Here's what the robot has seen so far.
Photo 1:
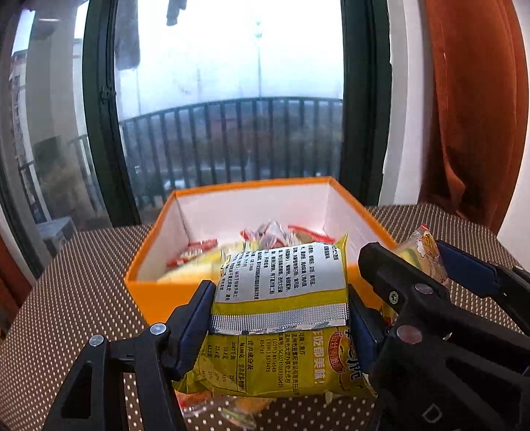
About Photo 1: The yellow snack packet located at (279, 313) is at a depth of 9.0 cm.
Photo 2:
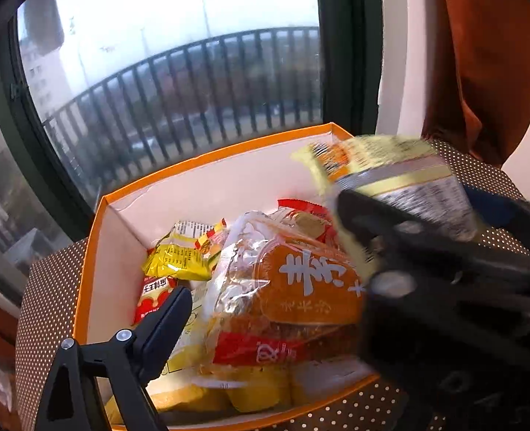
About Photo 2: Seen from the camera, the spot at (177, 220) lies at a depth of 27.7 cm.
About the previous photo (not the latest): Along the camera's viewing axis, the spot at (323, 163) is 69.6 cm out.
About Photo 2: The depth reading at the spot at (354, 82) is 45.6 cm.
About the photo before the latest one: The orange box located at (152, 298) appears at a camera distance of 19.3 cm.
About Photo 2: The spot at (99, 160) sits 44.5 cm from the camera.
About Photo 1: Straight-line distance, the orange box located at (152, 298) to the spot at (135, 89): 62.8 cm.
